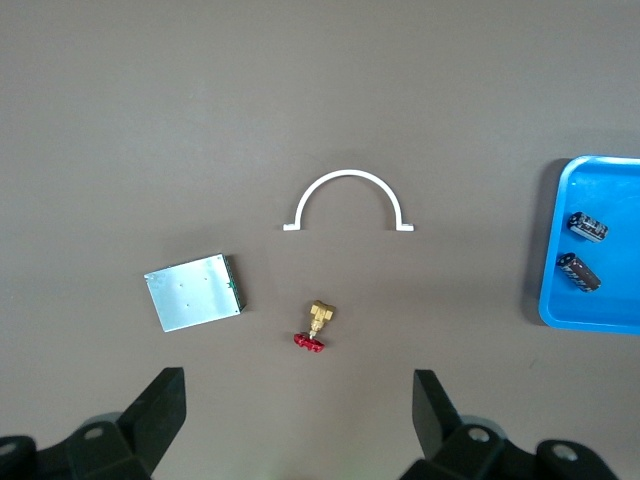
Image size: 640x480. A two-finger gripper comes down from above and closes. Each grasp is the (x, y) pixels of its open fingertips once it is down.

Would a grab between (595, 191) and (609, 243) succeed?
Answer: No

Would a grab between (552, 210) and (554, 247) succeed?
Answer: No

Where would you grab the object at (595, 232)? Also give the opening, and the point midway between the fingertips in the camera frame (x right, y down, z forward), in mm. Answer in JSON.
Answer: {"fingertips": [[572, 240], [590, 212]], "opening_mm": 49, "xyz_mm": [397, -27, 590]}

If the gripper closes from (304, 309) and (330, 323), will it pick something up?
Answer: Yes

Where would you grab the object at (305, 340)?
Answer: [[305, 319], [327, 327]]

